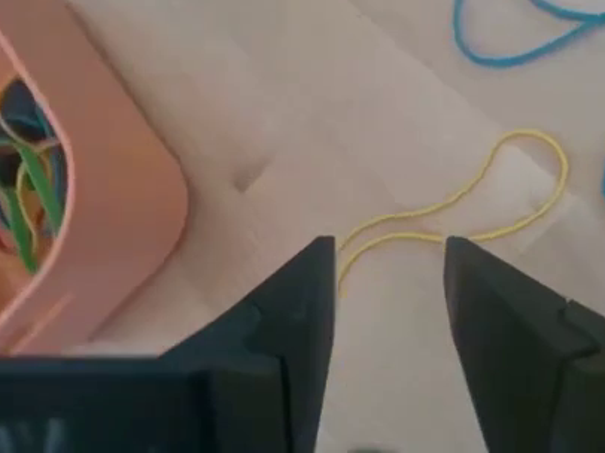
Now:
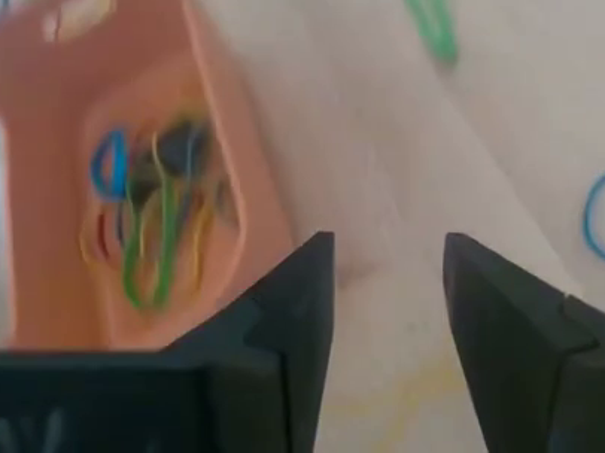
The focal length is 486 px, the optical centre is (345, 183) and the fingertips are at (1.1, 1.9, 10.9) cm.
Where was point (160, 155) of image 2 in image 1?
[13, 128]
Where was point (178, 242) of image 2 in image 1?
[63, 208]
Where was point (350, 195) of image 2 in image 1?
[221, 94]
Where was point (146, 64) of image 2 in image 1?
out of view
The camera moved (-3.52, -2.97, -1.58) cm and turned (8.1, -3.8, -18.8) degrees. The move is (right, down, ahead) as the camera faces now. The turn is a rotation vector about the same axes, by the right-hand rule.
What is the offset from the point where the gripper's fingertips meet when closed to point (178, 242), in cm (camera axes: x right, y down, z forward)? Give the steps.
Match in image 1: (63, 208)
Lens distortion: small
Without the rotation = (63, 208) rotated by (-8.1, 3.8, 18.8) degrees = (99, 189)
Parallax in x = 99 - 178 = -79 px
Pixels from centre = 99 - 345 = -246 px
Depth = (focal length * move right - pixels from centre * move ahead) / parallax = (486 * (-3.52) - (-246) * (-1.58)) / (-79) = (-1710.72 - 388.68) / (-79) = -2099.4 / (-79) = 26.6 cm
Right of the camera = (x - centre x) * depth / focal length = (178 - 345) * 26.6 / 486 = -9.1 cm
Down from the camera = (y - centre y) * depth / focal length = (242 - 183) * 26.6 / 486 = 3.2 cm
From the fingertips = (right, down, depth) - fingertips = (-9.1, 3.2, 26.6) - (1.1, 1.9, 10.9) = (-10.2, 1.3, 15.7) cm
Between the fingers? no
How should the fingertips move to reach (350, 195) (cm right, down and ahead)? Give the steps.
Match in image 1: (221, 94)
Lens distortion: small
Without the rotation = (221, 94) rotated by (-8.1, 3.8, 18.8) degrees = (279, 134)
Parallax in x = 279 - 350 = -71 px
Pixels from centre = 279 - 345 = -66 px
Depth = (focal length * move right - pixels from centre * move ahead) / parallax = (486 * (-3.52) - (-66) * (-1.58)) / (-71) = (-1710.72 - 104.28) / (-71) = -1815 / (-71) = 25.6 cm
Right of the camera = (x - centre x) * depth / focal length = (350 - 345) * 25.6 / 486 = 0.3 cm
Down from the camera = (y - centre y) * depth / focal length = (195 - 183) * 25.6 / 486 = 0.6 cm
From the fingertips = (right, down, depth) - fingertips = (0.3, 0.6, 25.6) - (1.1, 1.9, 10.9) = (-0.8, -1.3, 14.7) cm
Between the fingers? no
